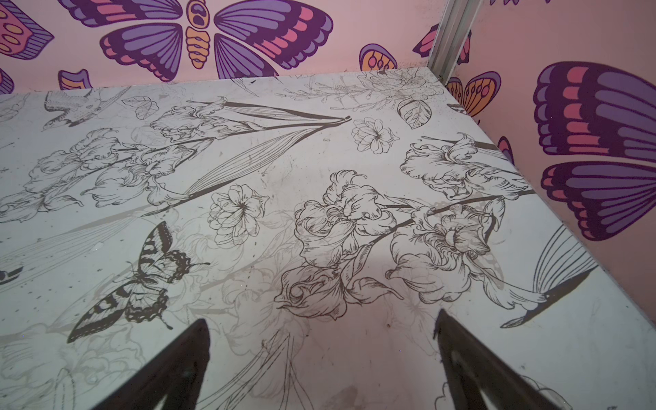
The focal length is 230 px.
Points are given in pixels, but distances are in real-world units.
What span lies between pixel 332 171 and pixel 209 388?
0.190 m

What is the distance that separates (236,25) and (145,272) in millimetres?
341

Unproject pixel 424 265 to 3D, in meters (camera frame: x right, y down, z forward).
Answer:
(0.082, 0.050, 0.186)

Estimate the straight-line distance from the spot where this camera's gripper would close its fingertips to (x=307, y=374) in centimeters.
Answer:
7.3

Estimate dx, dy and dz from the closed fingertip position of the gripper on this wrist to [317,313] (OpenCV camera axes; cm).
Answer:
(-0.2, 2.5, 7.1)

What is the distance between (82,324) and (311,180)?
20.0 centimetres

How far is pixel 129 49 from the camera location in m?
0.347

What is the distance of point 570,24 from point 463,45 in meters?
0.164

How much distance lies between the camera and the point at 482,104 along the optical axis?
360 millimetres

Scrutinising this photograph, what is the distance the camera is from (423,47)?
0.411 meters

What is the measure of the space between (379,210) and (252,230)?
0.117m

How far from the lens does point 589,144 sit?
9.17 inches

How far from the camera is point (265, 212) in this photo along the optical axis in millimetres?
215

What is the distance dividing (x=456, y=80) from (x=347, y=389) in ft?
1.536

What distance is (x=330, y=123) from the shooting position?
296 millimetres

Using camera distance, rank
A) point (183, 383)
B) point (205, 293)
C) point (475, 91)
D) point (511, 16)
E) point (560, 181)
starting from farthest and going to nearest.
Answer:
point (475, 91), point (511, 16), point (560, 181), point (205, 293), point (183, 383)

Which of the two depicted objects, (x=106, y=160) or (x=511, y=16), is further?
(x=511, y=16)

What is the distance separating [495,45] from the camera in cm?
32.7

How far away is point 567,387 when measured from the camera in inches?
5.57

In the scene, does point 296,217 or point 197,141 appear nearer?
point 296,217

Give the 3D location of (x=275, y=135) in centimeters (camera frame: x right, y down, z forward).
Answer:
(-5.6, -7.4, 28.3)

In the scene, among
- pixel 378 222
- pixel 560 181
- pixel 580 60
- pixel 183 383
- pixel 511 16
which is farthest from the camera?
pixel 511 16

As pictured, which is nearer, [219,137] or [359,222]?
[359,222]

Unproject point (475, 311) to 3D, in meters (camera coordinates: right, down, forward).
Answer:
(0.110, 0.076, 0.166)

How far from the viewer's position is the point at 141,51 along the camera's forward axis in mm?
351

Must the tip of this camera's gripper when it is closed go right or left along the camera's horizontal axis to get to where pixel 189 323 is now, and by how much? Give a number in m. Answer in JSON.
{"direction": "left", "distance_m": 0.091}

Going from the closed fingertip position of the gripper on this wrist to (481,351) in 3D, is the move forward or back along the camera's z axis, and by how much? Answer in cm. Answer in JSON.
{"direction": "back", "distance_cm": 2.2}
